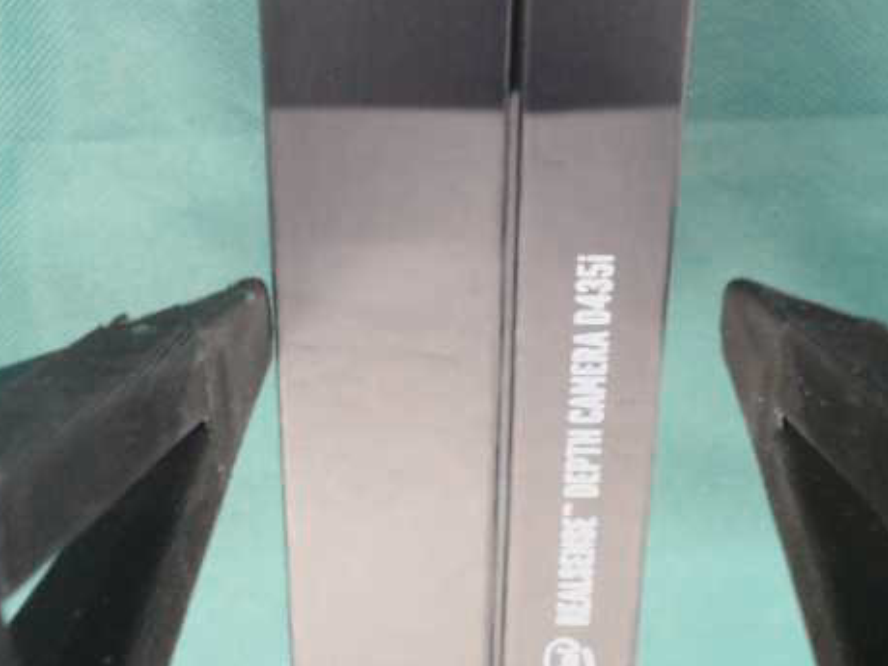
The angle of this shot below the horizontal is 63°.
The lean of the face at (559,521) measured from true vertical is 88°.
